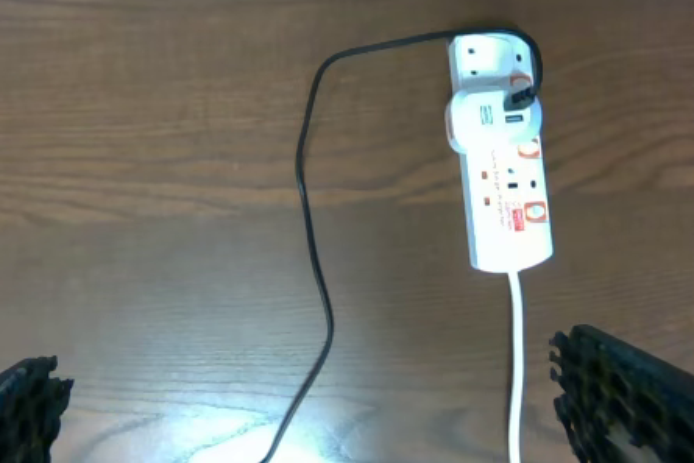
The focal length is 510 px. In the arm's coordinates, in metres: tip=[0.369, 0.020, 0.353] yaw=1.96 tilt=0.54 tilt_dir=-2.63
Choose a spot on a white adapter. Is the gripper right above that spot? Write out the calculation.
White adapter: pixel (492, 109)
Spot straight below the gripper: (318, 281)
Offset right in the image ≈ 0.136 m
Offset up in the image ≈ 0.138 m
Image right, in the arm's axes = (cos(yaw), sin(yaw)) = (cos(1.96), sin(1.96)) = (-0.379, 0.925)
Image up, in the arm's axes = (-sin(yaw), cos(yaw)) = (-0.925, -0.379)
Move = offset right * image right + offset up * image up = 0.136 * (-0.379, 0.925) + 0.138 * (-0.925, -0.379) = (-0.179, 0.073) m
Goal = tip + move = (0.369, 0.020) + (-0.179, 0.073) = (0.190, 0.093) m
Length of the move = sqrt((-0.179)^2 + 0.073^2) = 0.193 m
Lined up (within 0.02 m)? 0.193 >= 0.02, so no
